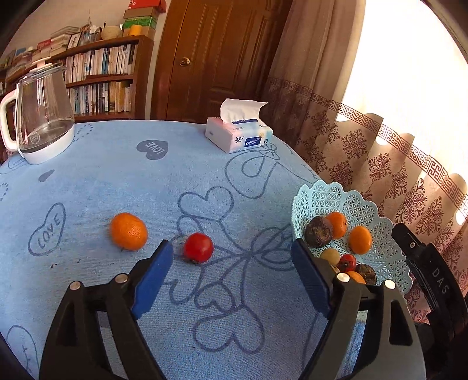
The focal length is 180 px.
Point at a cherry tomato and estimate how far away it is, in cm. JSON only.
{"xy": [199, 248], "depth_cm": 15.9}
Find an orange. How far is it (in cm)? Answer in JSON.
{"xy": [129, 234], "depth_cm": 14.1}
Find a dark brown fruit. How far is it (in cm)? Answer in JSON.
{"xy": [319, 230], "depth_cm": 20.3}
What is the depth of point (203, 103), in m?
1.186
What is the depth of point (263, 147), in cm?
41.2
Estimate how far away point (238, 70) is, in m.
1.068
